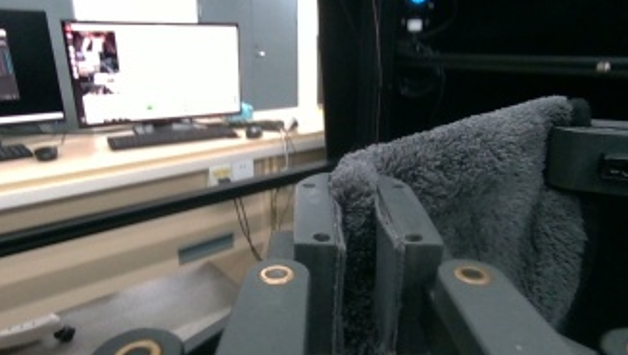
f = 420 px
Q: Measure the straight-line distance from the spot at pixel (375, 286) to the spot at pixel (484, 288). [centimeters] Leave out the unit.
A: 3.2
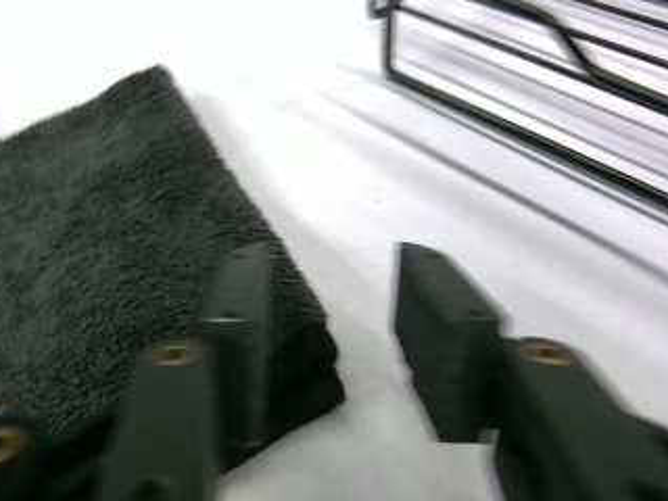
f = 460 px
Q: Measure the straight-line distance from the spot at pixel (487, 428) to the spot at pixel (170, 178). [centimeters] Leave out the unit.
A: 12.0
